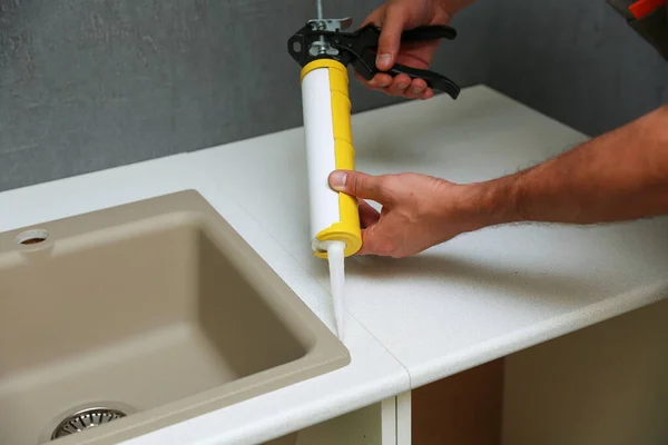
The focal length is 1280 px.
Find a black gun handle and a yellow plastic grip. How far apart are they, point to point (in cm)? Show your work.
Black gun handle: at (428, 78), depth ≈ 147.7 cm
Yellow plastic grip: at (341, 157), depth ≈ 135.0 cm
Gap across the image ≈ 14.0 cm
Depth gap = 147.7 - 135.0 = 12.7 cm
Distance = √(gap across the image² + depth gap²) = √(14.0² + 12.7²) = 18.9 cm
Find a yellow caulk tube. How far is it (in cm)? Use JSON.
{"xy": [330, 159], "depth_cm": 134.6}
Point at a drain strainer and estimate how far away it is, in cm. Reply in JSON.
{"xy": [86, 421], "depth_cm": 143.2}
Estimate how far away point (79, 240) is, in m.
1.462
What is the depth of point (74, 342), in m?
1.491
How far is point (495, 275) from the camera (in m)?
1.378
